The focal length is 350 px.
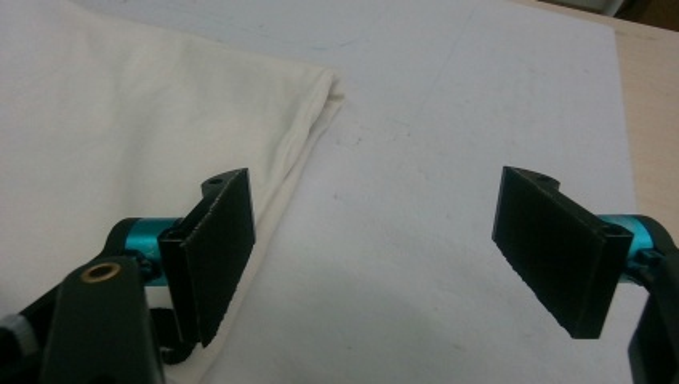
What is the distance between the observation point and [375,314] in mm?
129

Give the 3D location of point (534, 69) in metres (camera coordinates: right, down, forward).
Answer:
(0.146, -0.091, 0.259)

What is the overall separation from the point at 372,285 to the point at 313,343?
0.103ft

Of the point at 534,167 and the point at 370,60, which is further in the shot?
the point at 370,60

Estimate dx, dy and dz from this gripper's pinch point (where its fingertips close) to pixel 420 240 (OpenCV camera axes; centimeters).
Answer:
(2.7, 1.5, 3.9)

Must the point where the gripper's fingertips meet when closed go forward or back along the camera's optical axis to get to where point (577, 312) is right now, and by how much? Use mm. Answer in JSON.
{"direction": "back", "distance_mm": 41}

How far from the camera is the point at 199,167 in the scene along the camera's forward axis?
17.1 cm

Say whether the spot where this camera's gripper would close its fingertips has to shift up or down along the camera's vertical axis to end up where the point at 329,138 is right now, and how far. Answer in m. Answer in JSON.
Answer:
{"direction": "up", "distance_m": 0.036}

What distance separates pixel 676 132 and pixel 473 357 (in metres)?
0.21

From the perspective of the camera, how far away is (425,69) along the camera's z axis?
24.9 centimetres

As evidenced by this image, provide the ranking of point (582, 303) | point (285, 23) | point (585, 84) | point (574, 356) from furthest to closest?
point (285, 23), point (585, 84), point (574, 356), point (582, 303)

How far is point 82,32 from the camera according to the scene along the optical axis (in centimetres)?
25.5

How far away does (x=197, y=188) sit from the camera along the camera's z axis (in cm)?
16.2

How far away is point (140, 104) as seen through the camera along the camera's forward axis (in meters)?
0.20

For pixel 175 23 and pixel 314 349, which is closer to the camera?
pixel 314 349

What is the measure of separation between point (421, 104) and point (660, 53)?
0.24 m

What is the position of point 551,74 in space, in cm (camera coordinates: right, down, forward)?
(15.8, -8.7, 25.7)

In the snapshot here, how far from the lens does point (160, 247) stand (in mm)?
68

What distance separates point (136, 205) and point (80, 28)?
19.9 cm

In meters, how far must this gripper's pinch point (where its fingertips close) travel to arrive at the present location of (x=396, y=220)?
0.05

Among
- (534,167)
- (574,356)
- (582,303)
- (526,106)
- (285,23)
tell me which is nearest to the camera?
(582,303)

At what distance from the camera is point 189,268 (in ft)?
0.23

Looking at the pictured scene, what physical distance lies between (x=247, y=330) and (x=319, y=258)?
0.04m

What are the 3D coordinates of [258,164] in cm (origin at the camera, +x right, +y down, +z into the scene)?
(-4.1, -1.4, 17.6)

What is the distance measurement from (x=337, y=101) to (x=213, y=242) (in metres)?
0.15

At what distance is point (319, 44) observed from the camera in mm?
264

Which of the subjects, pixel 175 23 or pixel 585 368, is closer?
pixel 585 368
